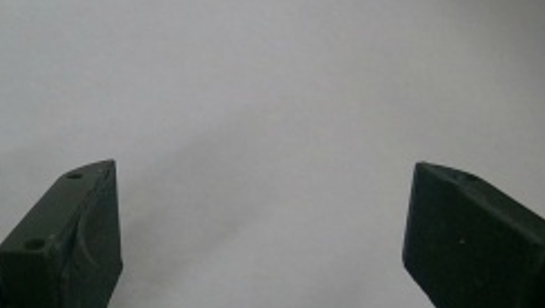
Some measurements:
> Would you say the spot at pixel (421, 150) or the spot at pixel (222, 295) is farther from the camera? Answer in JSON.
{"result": "spot at pixel (421, 150)"}
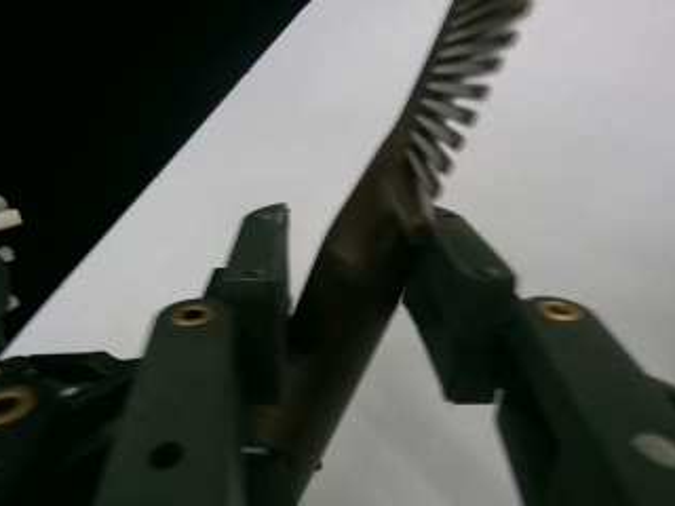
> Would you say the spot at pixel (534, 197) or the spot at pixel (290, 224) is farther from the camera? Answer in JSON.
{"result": "spot at pixel (290, 224)"}
